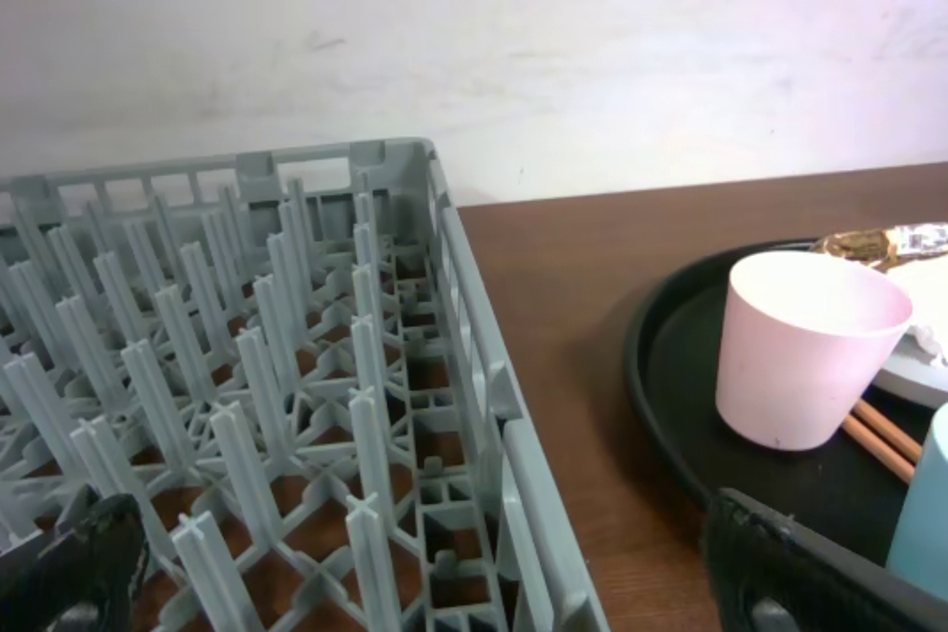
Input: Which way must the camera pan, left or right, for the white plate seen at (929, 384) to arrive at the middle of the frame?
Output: right
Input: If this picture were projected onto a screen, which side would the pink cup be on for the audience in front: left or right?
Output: right
